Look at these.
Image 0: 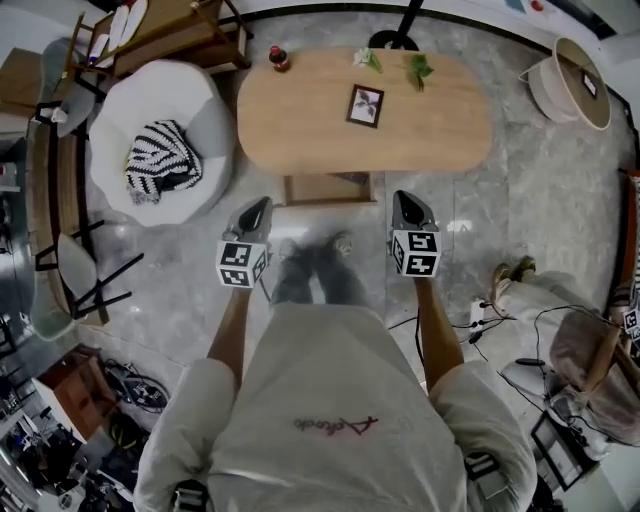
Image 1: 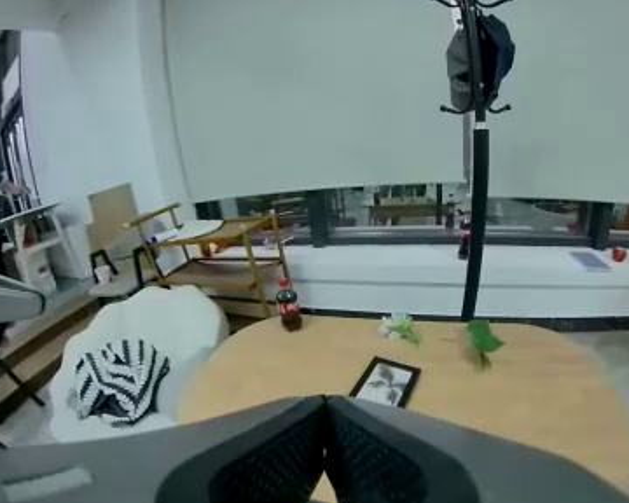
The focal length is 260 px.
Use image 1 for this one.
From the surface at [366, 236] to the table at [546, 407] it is 4.1 feet.
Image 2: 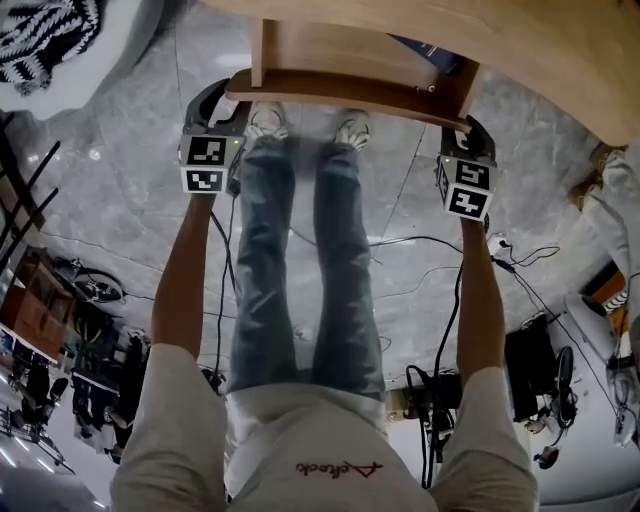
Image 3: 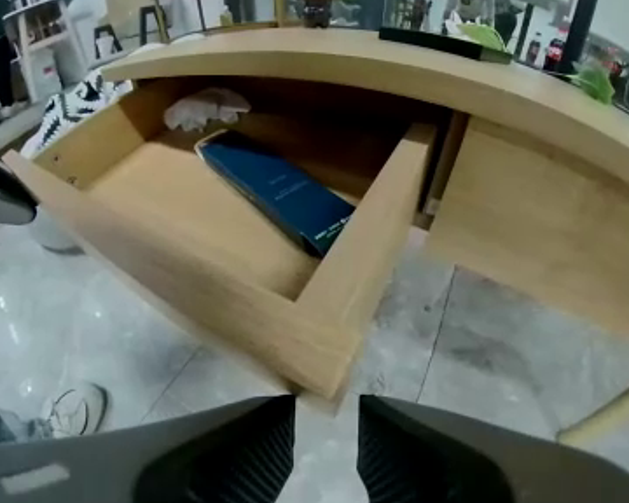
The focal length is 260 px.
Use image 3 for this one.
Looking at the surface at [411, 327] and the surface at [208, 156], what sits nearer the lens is the surface at [208, 156].
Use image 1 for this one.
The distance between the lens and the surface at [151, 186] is 5.2 feet.
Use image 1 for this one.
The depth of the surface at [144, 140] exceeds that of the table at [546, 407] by 3.7 feet.
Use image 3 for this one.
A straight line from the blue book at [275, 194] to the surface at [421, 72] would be 0.4 feet long.
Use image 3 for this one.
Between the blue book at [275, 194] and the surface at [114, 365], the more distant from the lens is the surface at [114, 365].
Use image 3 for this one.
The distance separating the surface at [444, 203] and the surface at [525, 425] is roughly 1.6 feet.
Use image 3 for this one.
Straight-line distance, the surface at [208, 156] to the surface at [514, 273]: 0.9 feet.
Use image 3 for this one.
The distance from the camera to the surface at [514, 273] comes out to 0.5 feet.
